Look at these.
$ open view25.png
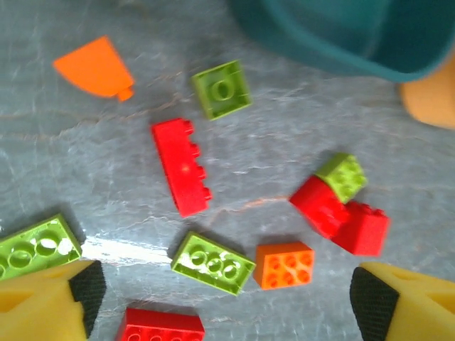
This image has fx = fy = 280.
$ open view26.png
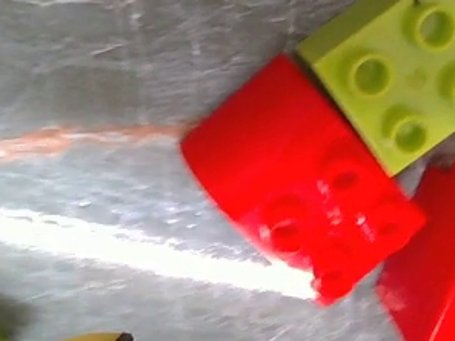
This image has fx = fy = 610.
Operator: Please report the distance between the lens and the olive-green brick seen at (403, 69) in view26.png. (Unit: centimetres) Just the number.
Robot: 12.4
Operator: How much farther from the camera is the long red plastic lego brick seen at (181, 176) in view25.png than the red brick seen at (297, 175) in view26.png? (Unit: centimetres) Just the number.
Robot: 5.3
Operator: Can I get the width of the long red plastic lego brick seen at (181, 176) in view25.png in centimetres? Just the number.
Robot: 2.2
